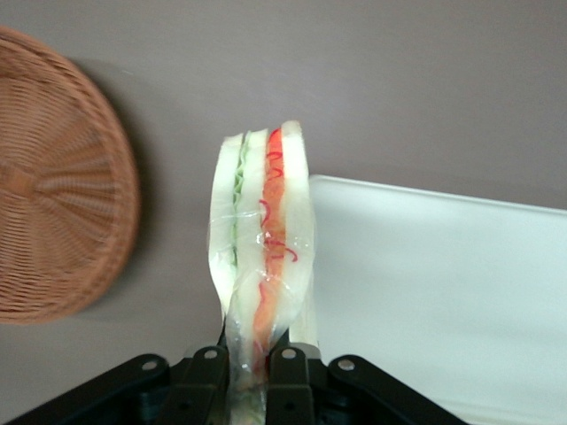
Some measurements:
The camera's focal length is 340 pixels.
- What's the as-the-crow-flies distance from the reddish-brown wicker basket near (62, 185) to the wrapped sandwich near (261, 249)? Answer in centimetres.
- I get 32.6 cm.
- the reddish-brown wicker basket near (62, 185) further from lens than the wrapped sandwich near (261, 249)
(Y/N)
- Y
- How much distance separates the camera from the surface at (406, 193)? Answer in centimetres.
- 36.6 cm, roughly.
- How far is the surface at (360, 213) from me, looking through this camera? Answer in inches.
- Approximately 14.7 in.
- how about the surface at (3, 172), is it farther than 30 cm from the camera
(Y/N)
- Y
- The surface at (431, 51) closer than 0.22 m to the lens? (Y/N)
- N
